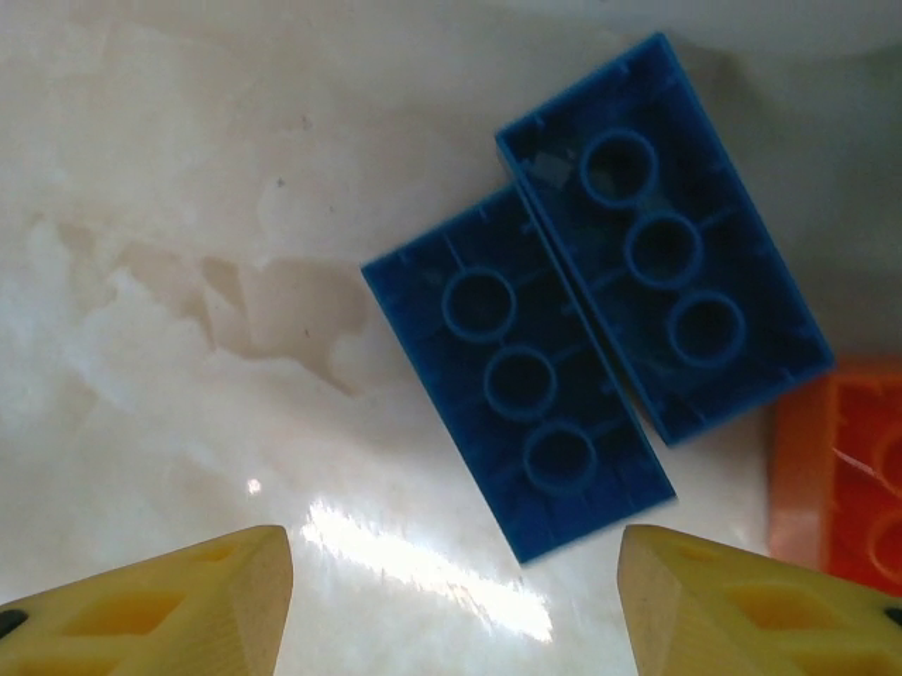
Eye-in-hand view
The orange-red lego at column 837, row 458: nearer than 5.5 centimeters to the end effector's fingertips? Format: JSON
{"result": false}

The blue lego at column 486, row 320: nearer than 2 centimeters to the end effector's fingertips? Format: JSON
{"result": false}

